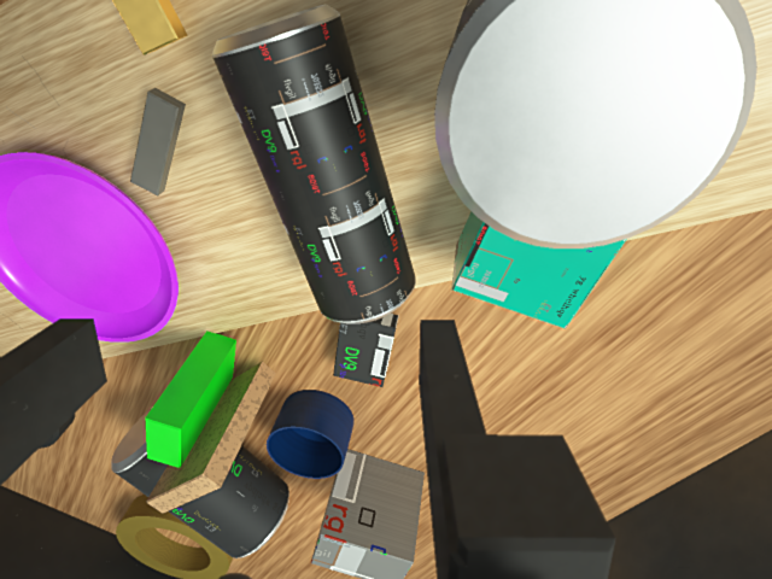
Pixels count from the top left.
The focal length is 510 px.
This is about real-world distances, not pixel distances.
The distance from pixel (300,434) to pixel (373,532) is 9 cm.
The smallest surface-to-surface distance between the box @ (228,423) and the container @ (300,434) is 2 cm.
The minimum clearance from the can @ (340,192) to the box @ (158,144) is 4 cm.
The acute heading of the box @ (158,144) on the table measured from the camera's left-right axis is 63°.
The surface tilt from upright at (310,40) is 43°.
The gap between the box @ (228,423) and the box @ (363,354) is 5 cm.
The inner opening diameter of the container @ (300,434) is 5 cm.
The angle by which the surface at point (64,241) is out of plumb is 90°.
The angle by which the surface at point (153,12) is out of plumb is 89°.
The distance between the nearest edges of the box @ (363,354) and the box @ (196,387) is 7 cm.
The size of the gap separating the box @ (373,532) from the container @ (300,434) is 1 cm.
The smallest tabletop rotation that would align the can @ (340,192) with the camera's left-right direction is 74°.
